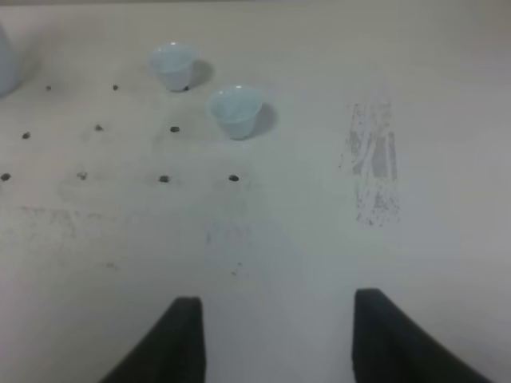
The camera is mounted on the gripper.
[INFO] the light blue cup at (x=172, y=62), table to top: 4 centimetres
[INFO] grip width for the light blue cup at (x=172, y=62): 5 centimetres
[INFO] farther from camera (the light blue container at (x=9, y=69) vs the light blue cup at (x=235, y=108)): the light blue container
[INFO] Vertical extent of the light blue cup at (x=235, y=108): 4 centimetres
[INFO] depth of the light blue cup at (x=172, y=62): 58 centimetres
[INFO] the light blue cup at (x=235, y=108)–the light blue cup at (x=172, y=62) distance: 11 centimetres
